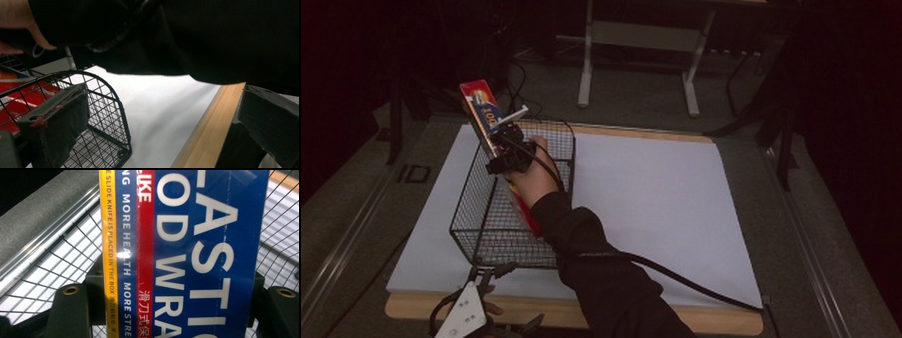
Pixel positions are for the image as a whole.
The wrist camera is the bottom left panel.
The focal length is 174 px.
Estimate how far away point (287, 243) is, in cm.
25.4
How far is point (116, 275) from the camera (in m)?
0.053
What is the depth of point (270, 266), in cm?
24.6
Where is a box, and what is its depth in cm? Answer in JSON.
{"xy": [186, 248], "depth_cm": 5.1}
